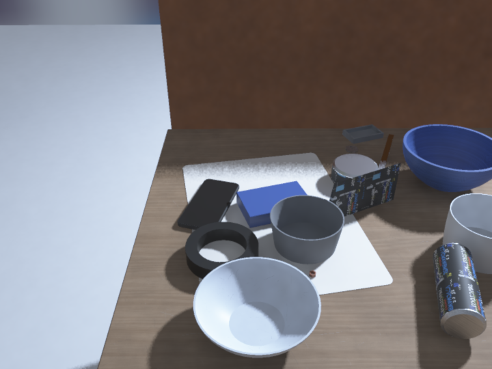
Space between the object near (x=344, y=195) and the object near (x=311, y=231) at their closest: 1.5 centimetres
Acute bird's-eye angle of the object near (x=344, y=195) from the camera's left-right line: 27 deg
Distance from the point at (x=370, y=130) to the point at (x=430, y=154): 17.1 centimetres
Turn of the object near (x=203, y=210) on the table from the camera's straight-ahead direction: 17 deg
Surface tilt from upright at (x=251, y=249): 90 deg
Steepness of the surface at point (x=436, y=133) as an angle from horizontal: 77 deg
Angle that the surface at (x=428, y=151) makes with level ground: 50 deg
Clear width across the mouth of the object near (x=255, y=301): 15.6 centimetres
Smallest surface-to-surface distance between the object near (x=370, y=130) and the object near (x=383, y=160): 1.0 centimetres
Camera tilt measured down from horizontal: 34 deg
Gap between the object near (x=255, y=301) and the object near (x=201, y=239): 1.2 centimetres
